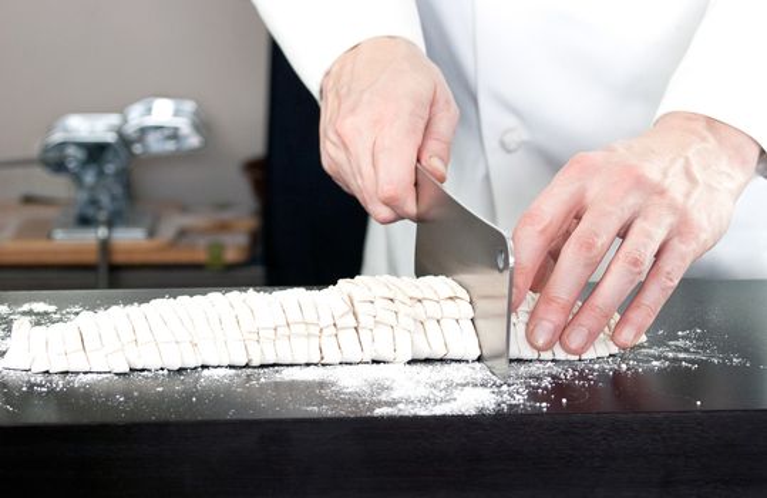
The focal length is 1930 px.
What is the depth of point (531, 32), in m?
1.424
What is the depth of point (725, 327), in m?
1.215
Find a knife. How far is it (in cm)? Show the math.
Location: (467, 263)
Edge pixels: (419, 164), (507, 372)
Span in the image = √((507 - 419)² + (372 - 164)²) = 226 px
Actual span ≈ 13.5 cm
Distance from the camera = focal length × actual span / span in the image = 1930 × 13.5 / 226 = 115.3 cm
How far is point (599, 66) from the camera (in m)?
1.419
